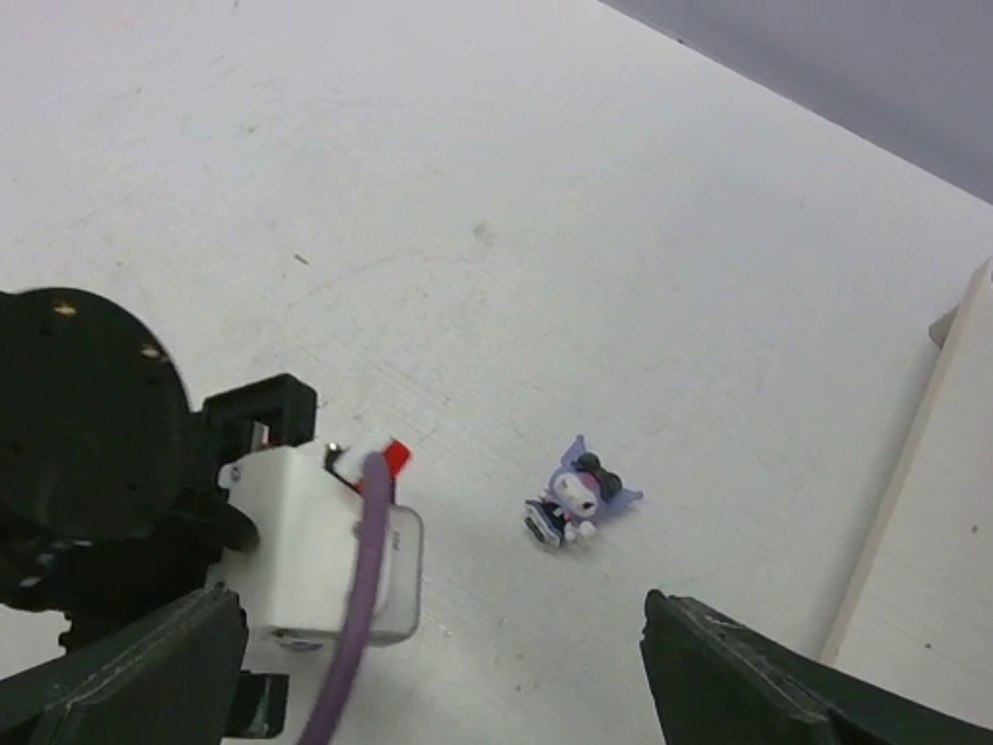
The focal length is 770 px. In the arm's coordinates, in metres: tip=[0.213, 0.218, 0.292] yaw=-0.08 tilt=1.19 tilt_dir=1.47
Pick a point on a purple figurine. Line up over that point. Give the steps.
Purple figurine: at (587, 495)
Where the gripper would land: (409, 666)
Error right in the image ~ 0.101 m
Error up in the image ~ 0.095 m
Image right, in the arm's axes = (cos(yaw), sin(yaw)) = (cos(-0.08), sin(-0.08)) = (0.997, -0.080)
Image up, in the arm's axes = (-sin(yaw), cos(yaw)) = (0.080, 0.997)
Move = error right * image right + error up * image up = 0.101 * (0.997, -0.080) + 0.095 * (0.080, 0.997) = (0.108, 0.087) m
Goal = tip + move = (0.213, 0.218) + (0.108, 0.087) = (0.321, 0.305) m
Distance to move = sqrt(0.108**2 + 0.087**2) = 0.139 m
Already lined up (within 0.02 m)? 0.139 >= 0.02, so no
